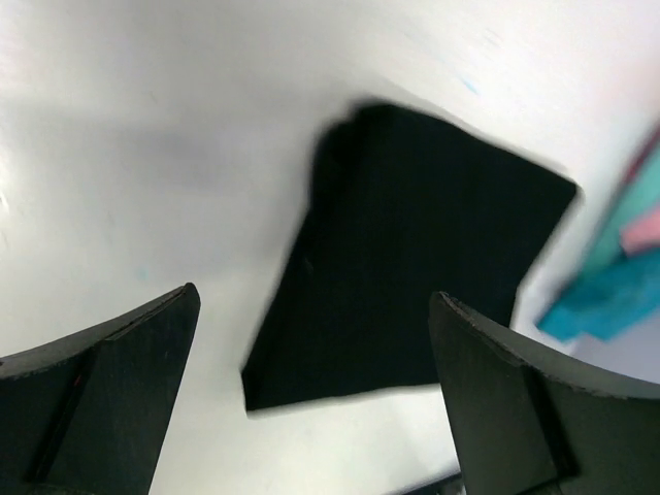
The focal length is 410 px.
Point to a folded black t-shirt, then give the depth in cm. (x=401, y=259), 31.8 cm
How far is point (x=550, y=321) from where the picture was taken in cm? It's 54.8 cm away.
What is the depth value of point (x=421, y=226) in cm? It's about 31.4 cm away.
